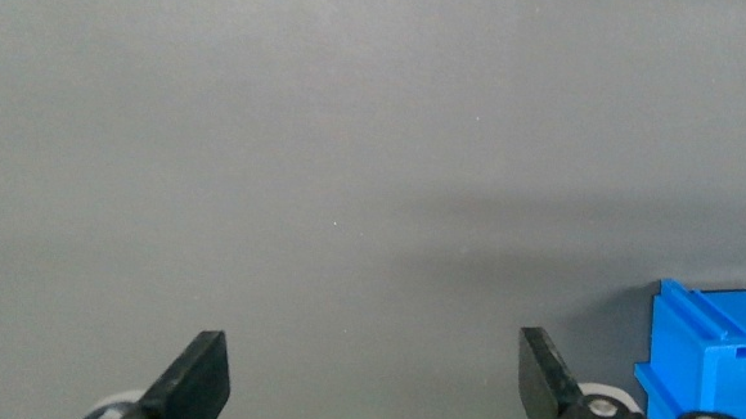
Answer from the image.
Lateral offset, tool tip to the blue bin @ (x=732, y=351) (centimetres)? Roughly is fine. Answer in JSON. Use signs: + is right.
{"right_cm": 32}
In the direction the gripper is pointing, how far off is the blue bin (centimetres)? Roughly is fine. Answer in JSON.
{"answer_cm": 29}
